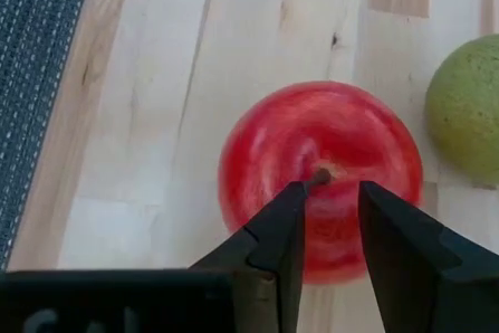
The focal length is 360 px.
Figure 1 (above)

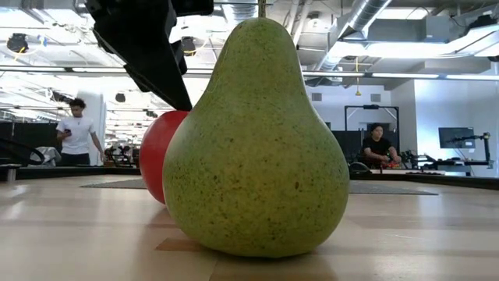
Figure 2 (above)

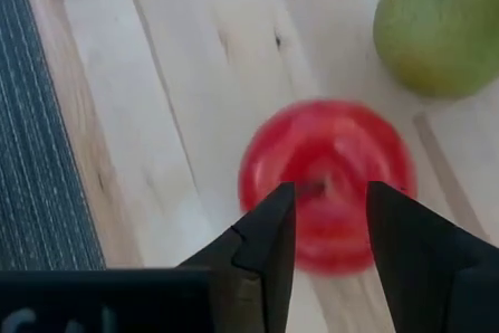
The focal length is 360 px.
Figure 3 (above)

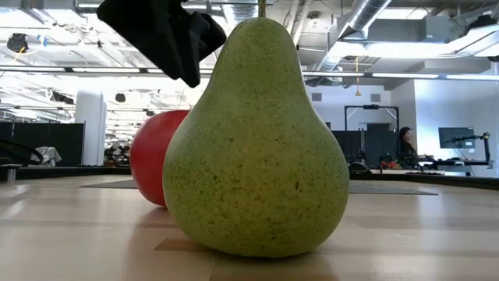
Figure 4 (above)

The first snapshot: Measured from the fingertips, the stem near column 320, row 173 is 2.0 cm away.
